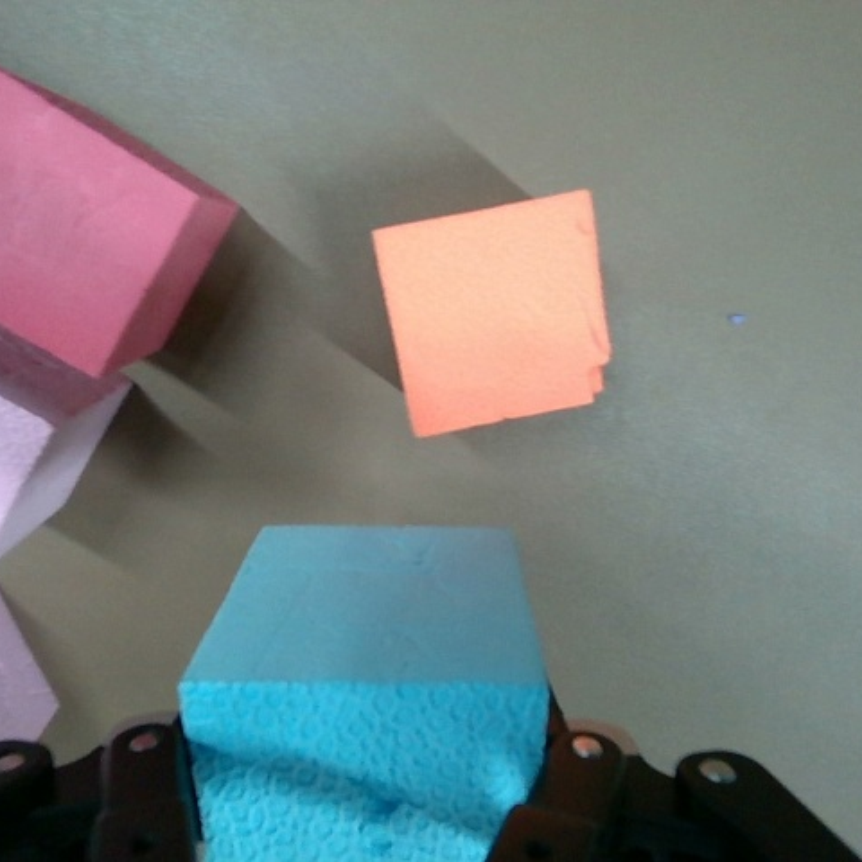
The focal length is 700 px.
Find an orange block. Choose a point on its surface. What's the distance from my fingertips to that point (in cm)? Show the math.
Where the fingertips would meet: pixel (382, 701), depth ≈ 16.4 cm
Orange block: pixel (494, 291), depth ≈ 19.0 cm
Ahead = object depth - fingertip depth = 19.0 - 16.4 = 2.6 cm
Right of the fingertips ≈ 2.9 cm
Down from the fingertips ≈ -10.2 cm
Total distance = √(ahead² + right² + down²) = √(2.6² + 2.9² + (-10.2)²) = 10.9 cm
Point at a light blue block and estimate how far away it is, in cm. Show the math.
Location: (367, 683)
Edges: (180, 694), (546, 694)
Apparent size = 546 - 180 = 366 px
Physical size ≈ 6.0 cm
Depth = focal length × physical size / apparent size = 700 × 6.0 / 366 = 11.5 cm
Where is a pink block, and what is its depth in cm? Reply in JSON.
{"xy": [51, 223], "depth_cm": 18.3}
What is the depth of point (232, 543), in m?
0.274
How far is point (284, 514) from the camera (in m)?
0.272
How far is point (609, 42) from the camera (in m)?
0.230
